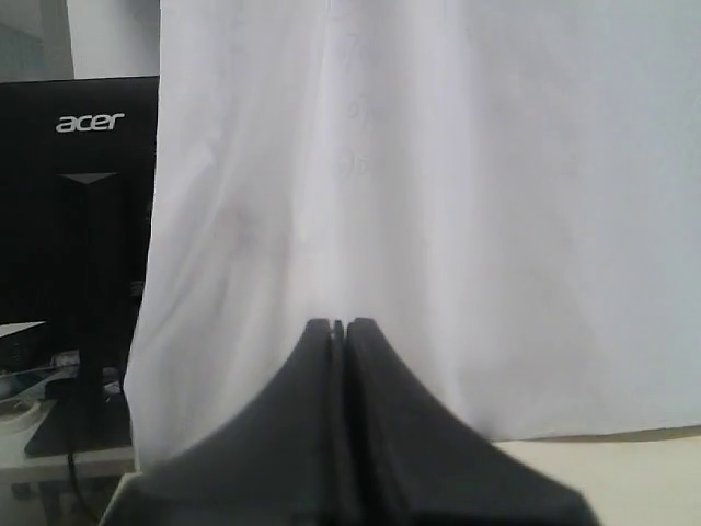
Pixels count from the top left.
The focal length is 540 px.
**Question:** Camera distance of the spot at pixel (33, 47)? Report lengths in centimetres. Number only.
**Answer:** 180.1

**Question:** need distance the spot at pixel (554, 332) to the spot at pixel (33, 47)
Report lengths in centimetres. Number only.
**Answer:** 185.3

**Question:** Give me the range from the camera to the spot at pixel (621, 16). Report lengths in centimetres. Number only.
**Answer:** 70.9

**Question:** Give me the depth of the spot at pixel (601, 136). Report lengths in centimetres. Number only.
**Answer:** 72.2

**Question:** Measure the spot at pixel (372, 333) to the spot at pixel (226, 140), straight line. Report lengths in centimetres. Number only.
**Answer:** 63.8

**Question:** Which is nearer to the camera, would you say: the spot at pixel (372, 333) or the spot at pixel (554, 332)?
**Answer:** spot at pixel (372, 333)

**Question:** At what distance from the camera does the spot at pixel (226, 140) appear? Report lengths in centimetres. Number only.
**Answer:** 70.5

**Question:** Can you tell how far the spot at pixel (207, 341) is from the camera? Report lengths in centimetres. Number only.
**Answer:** 75.3

